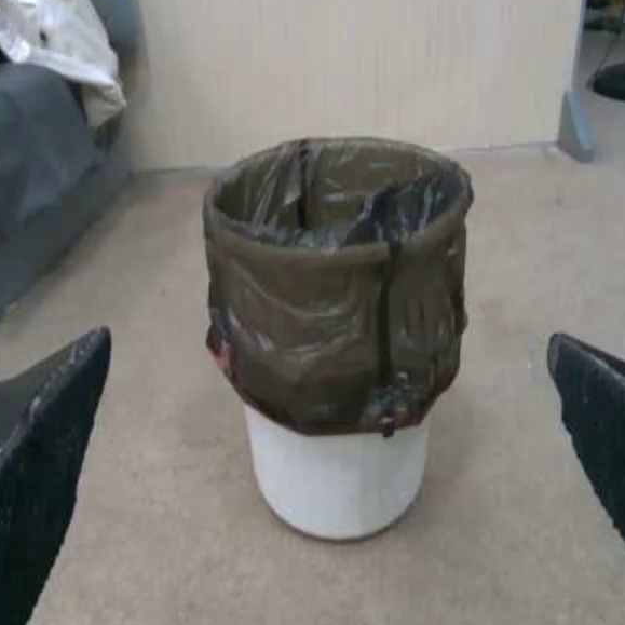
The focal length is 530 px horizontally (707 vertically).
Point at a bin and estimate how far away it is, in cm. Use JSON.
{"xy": [339, 333], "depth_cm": 41.4}
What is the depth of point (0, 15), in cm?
101.9
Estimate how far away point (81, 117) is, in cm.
111.1
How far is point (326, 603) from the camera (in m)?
0.460
